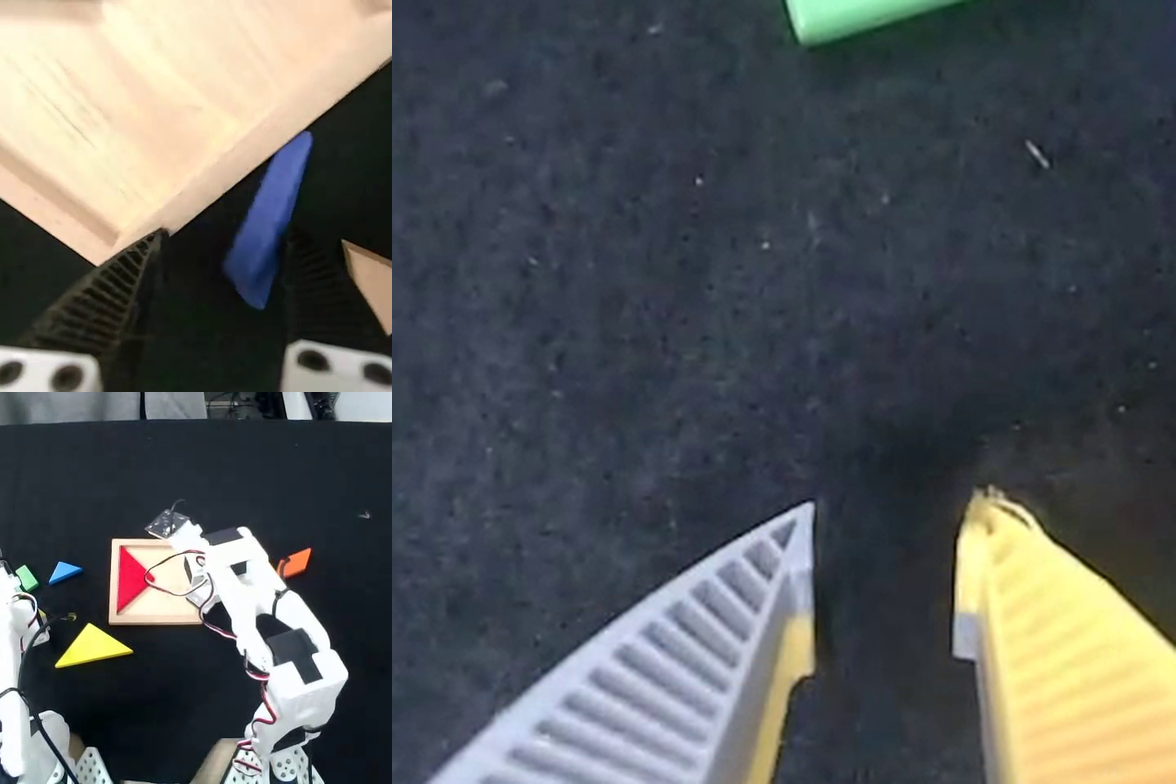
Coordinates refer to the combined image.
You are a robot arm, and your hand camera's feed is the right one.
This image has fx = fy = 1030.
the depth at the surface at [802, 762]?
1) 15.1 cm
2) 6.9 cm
1) 15.1 cm
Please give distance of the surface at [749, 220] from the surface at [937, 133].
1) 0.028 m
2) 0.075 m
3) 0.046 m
1) 0.028 m
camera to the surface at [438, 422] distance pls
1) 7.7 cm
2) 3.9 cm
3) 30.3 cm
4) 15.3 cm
4) 15.3 cm
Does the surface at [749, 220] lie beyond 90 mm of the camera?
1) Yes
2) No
1) Yes
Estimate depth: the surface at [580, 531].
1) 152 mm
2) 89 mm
1) 152 mm
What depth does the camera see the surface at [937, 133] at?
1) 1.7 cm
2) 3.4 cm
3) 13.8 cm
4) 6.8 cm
3) 13.8 cm
